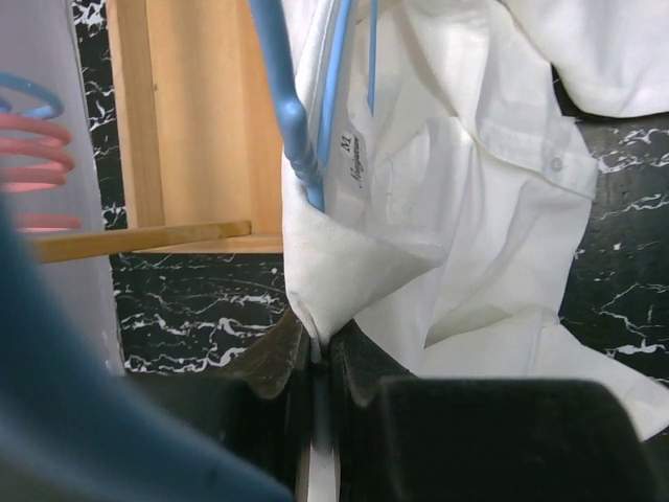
I wonder if the spot at <520, 393> is further away from the camera than the spot at <59, 278>.
no
Distance of the spot at <524, 354> from the lens, in inches? No need to be exact. Spell it out.
fourteen inches
From the camera, how far is the spot at <202, 103>, in inches? No need to be exact. Spell it out.
nineteen inches
For this image, determine the depth of the spot at <312, 86>. Report lengths in inches. No need to be exact. Spell it out.
five inches
Find the distance between the spot at <524, 354> and the spot at <312, 86>. Report lengths in inches. No need to be exact. Spell it out.
thirteen inches
What depth does the camera see the spot at <79, 198> at, in inches? No need to be exact. Spell it out.
twenty-two inches
please estimate depth for the spot at <355, 144>
Report lengths in inches. No need to be exact. Spell it out.
six inches
